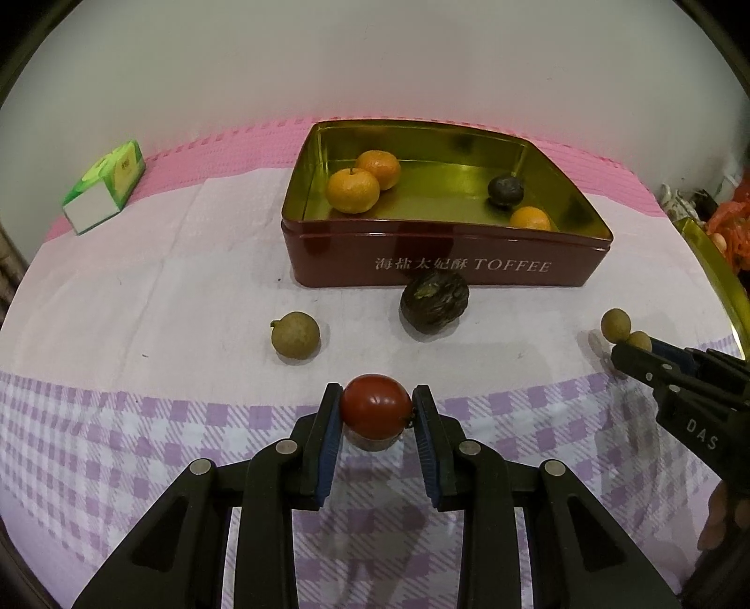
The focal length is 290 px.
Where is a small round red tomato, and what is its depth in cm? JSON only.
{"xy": [375, 405], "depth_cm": 10.3}
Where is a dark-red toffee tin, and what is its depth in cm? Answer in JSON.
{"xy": [422, 263], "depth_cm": 16.8}
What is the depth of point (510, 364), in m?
0.156
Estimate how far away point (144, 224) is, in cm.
22.5
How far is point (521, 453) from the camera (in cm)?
12.7
